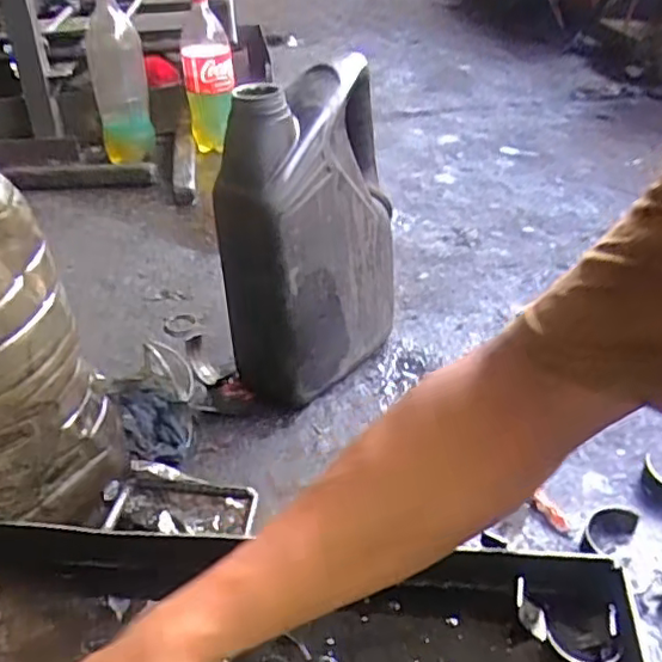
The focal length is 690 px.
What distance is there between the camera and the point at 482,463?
355 mm

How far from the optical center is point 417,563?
1.226 ft

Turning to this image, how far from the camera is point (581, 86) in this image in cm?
171.7

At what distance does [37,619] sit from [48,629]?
1.3 cm

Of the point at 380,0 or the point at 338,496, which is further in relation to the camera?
the point at 380,0

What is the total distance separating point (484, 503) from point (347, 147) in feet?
1.42

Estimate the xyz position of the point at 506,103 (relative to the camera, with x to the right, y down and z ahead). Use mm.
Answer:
(421, -548, 1658)

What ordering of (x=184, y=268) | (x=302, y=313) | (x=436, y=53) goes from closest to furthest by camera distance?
(x=302, y=313)
(x=184, y=268)
(x=436, y=53)

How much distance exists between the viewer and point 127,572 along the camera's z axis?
0.62 meters

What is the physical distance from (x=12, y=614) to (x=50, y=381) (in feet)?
0.65

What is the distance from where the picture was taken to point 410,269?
1.03m

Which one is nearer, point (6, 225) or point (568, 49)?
point (6, 225)

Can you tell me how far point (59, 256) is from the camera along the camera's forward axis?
1.13 m

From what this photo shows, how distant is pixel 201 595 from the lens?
353 millimetres

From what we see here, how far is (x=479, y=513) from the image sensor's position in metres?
0.36

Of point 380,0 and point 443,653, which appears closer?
point 443,653

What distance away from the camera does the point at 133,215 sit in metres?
1.26

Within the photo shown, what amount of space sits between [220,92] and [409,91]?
576mm

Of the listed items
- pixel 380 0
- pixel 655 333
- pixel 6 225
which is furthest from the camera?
pixel 380 0

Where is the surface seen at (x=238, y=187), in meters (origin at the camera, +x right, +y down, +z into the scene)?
(-0.087, -0.136, 0.649)

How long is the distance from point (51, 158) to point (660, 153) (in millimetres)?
1279

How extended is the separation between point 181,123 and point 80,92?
475 millimetres

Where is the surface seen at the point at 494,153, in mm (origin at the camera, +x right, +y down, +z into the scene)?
(328, -357, 1387)
